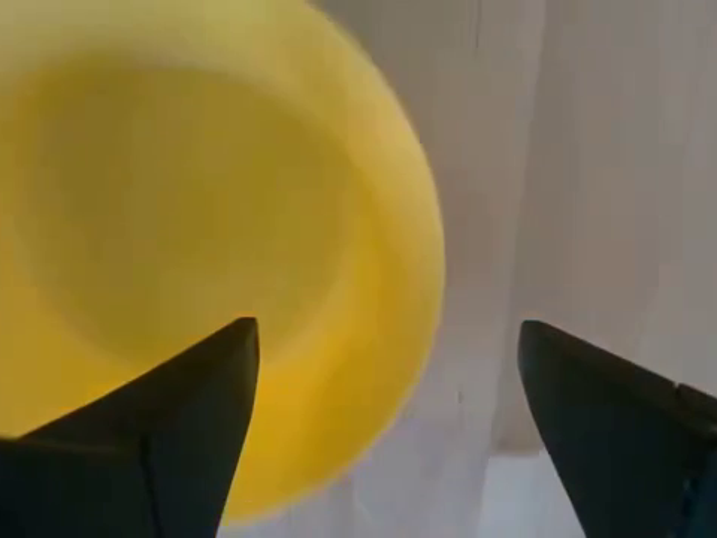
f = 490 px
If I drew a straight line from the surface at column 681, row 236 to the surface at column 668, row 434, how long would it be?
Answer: 11.4 centimetres
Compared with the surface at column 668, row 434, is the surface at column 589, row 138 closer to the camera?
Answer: no
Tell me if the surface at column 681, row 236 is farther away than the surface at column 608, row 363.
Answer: yes
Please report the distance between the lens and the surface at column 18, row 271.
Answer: 14.5 centimetres
